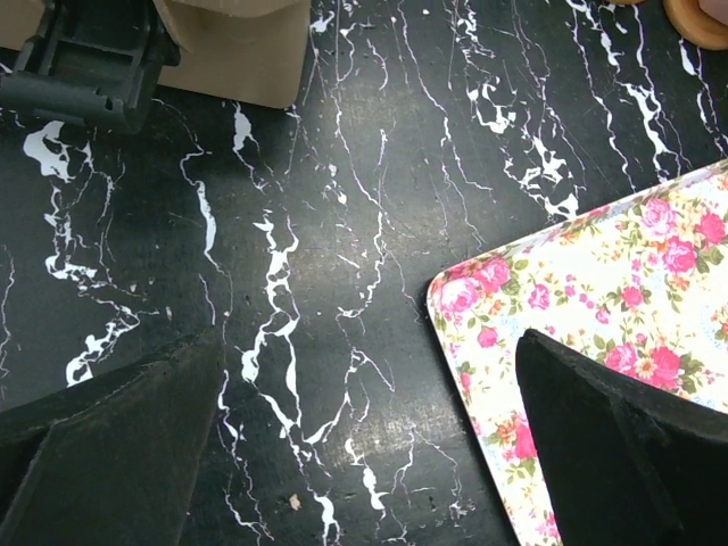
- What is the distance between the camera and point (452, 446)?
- Roughly 0.341 meters.
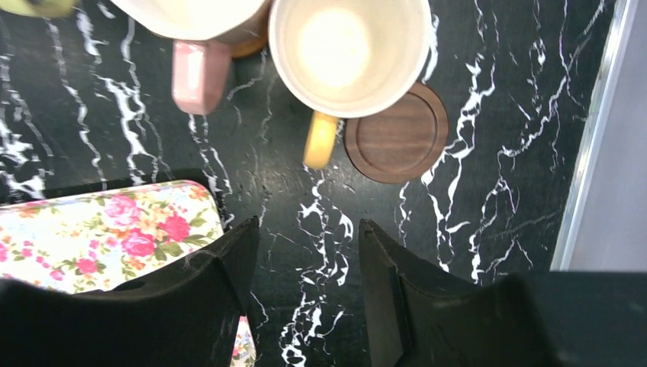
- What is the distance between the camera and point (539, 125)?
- Roughly 0.292 meters.
